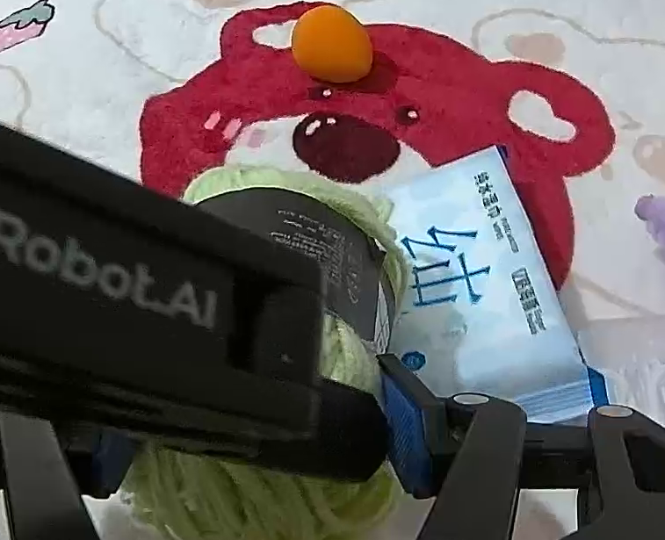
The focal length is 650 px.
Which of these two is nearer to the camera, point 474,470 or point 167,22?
point 474,470

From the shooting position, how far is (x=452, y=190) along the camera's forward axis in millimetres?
242

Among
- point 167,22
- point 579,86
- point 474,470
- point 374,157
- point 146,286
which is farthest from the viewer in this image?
point 167,22

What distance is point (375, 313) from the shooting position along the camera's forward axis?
13.8cm

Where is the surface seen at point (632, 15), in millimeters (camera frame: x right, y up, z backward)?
(189, 151, -351)

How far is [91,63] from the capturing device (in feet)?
1.201

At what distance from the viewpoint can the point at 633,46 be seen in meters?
0.332

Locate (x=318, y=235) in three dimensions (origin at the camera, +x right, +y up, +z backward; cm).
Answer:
(-0.3, 0.7, -13.8)

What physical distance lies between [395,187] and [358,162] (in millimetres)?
37

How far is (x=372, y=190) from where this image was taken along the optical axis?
10.89 inches

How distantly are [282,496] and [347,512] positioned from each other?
1.5cm

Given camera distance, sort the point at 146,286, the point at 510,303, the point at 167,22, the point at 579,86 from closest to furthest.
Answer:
1. the point at 146,286
2. the point at 510,303
3. the point at 579,86
4. the point at 167,22

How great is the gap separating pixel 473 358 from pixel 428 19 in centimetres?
24.4

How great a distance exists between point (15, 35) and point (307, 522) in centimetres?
41.7

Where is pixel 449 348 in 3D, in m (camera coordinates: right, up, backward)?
(0.035, -0.023, -0.192)

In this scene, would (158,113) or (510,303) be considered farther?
(158,113)

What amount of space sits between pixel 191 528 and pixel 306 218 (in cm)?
6.9

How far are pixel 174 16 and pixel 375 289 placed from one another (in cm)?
32.6

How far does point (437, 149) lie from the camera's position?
11.42 inches

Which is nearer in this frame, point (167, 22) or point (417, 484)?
point (417, 484)

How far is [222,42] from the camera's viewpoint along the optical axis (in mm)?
368

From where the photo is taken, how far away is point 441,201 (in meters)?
0.240

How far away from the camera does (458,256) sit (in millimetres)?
217
